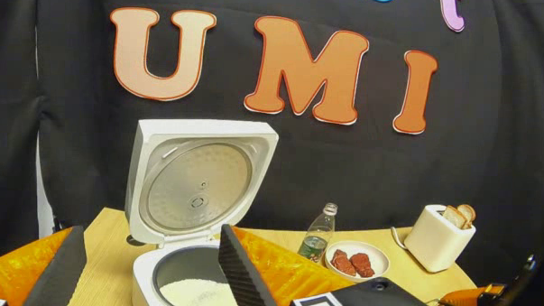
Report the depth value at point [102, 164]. 33.9 in
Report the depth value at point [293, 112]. 32.8 in
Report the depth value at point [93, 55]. 28.2 in
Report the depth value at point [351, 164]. 36.2 in
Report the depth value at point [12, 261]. 3.0 in
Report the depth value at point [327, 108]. 33.4 in
